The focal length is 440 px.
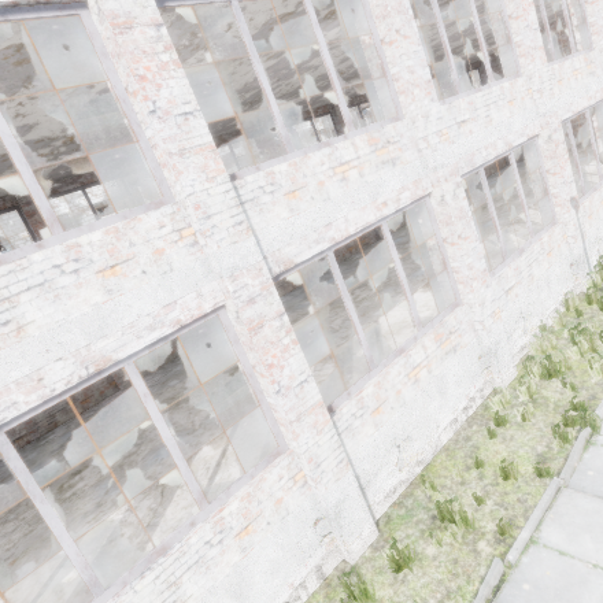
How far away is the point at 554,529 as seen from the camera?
18.1 ft

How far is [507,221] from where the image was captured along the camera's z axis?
15.6 metres

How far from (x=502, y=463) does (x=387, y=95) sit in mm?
6353

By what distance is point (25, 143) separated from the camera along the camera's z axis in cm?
894

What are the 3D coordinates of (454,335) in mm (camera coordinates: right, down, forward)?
(2781, 616, 8013)

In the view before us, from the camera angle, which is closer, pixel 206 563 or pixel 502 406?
pixel 206 563

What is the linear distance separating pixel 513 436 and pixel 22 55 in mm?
9131

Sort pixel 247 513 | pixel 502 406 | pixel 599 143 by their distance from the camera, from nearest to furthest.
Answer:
pixel 247 513 → pixel 502 406 → pixel 599 143

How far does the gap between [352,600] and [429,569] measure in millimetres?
1064

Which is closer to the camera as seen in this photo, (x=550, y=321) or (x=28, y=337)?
(x=28, y=337)

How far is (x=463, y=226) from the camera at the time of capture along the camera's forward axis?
26.1ft

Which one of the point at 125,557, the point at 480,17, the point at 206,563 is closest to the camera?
the point at 206,563

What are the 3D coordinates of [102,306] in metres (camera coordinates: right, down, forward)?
(-2.05, 0.05, 4.49)

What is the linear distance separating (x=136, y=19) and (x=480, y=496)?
7.32 meters

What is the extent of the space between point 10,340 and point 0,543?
6.32 metres

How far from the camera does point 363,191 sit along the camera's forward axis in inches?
266

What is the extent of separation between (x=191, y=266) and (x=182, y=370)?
935cm

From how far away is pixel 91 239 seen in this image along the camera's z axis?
4452mm

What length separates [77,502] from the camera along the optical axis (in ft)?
27.3

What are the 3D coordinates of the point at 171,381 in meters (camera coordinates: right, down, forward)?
(-3.89, 2.41, 13.11)

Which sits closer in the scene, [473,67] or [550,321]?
[550,321]

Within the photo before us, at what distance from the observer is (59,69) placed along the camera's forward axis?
255 inches

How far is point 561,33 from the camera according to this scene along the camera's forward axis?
2379 cm
